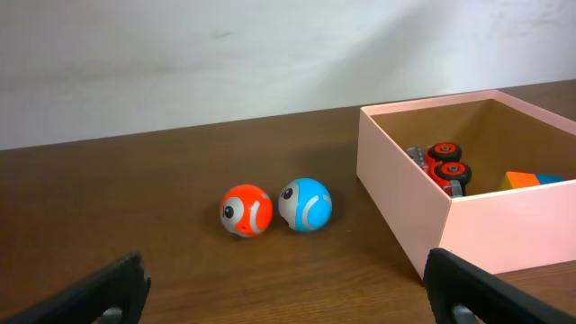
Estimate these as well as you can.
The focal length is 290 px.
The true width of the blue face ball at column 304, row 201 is 0.06 metres.
